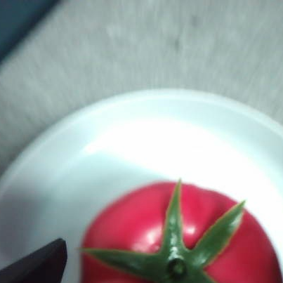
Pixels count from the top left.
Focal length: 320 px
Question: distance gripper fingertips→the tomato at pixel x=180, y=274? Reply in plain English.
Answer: Around 2.5 centimetres to the tomato at pixel x=180, y=274.

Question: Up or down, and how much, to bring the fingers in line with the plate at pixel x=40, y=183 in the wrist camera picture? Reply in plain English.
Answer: That's 0.7 centimetres up, gripper frame.

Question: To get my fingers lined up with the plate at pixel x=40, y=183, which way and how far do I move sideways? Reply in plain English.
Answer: 7.5 centimetres left or so.

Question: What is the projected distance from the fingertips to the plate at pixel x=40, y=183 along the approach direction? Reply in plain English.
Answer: I'd say 4.5 centimetres.

